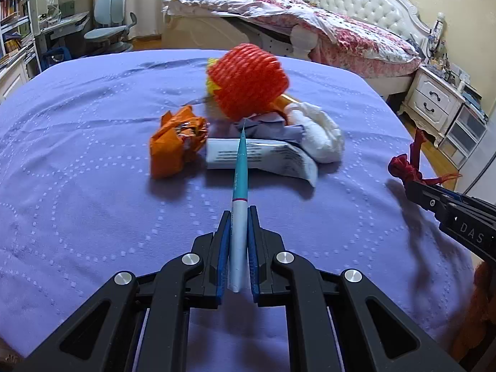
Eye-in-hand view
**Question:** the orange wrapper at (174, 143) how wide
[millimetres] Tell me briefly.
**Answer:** About 37 millimeters across.

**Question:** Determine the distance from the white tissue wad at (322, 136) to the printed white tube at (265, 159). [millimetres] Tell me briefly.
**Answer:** About 61 millimeters.

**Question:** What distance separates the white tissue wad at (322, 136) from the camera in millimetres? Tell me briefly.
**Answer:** Close to 187 millimeters.

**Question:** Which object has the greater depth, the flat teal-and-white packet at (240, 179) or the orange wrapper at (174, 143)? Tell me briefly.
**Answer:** The orange wrapper is the farther one.

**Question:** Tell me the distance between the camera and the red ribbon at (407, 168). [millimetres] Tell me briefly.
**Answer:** It's about 163 millimeters away.

